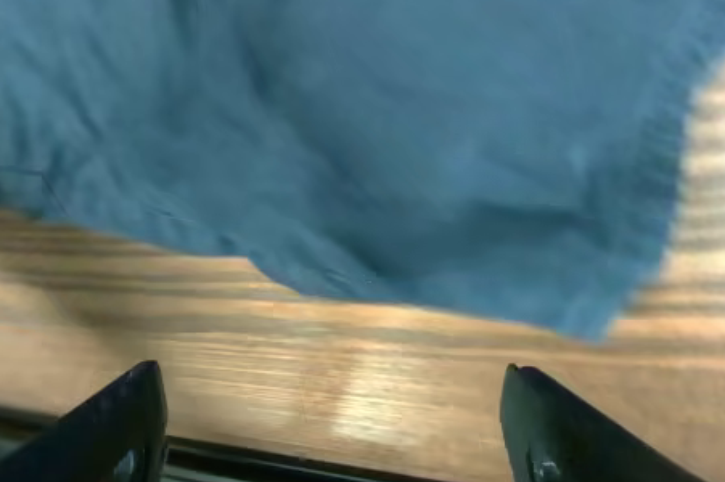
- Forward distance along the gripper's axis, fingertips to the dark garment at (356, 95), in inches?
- Still 4 in.
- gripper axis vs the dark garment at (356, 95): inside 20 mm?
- No
